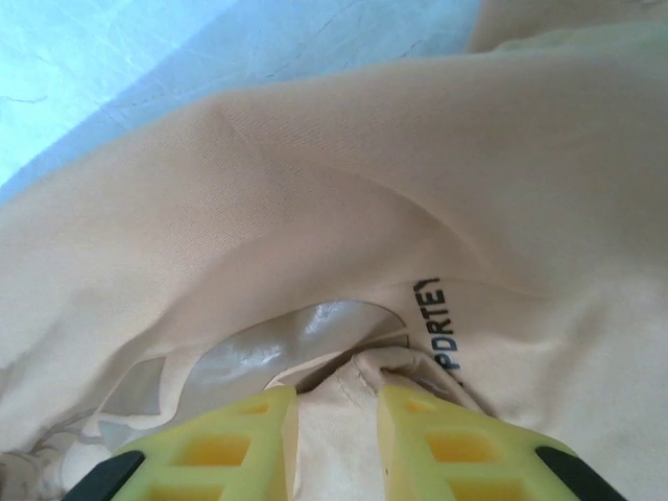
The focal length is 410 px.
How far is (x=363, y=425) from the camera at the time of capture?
124 millimetres

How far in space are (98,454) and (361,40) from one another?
17.7 centimetres

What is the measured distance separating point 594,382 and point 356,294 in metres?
0.062

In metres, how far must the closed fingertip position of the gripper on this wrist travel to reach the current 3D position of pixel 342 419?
0.036

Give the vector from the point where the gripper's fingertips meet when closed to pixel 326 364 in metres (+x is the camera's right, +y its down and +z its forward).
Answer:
(-0.002, -0.002, 0.029)

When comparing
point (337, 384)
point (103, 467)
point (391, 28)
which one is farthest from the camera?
point (337, 384)

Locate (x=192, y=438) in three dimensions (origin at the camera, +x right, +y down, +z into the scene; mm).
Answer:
(-23, 32, 69)

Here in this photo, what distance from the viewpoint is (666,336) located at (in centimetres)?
8.8

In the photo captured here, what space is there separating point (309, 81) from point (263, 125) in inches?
0.54

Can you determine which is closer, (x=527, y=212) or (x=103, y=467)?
(x=103, y=467)

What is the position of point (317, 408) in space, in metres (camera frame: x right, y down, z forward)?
(-0.003, 0.048, 0.126)

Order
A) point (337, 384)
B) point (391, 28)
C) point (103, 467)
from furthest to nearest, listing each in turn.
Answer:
1. point (337, 384)
2. point (391, 28)
3. point (103, 467)

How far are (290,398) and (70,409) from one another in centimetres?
12.7

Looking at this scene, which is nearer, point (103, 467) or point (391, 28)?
point (103, 467)

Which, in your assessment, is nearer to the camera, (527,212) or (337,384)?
(527,212)

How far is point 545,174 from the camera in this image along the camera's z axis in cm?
8.5

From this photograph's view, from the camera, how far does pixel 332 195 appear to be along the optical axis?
97mm

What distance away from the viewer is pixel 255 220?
4.09 inches

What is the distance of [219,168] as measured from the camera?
99mm

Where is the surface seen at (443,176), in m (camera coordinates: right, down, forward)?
(0.024, -0.016, 0.087)

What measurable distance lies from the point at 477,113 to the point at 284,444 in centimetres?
7.3

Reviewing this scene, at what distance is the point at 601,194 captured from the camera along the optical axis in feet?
0.275

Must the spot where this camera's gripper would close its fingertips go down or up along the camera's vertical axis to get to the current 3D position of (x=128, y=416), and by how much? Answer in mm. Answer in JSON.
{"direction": "down", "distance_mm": 26}

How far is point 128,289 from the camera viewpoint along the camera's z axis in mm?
128

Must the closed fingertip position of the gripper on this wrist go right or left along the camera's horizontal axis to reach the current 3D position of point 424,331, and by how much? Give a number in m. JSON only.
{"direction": "right", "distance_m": 0.024}

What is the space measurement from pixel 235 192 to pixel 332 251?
0.028 meters

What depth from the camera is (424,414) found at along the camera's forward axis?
0.243 ft
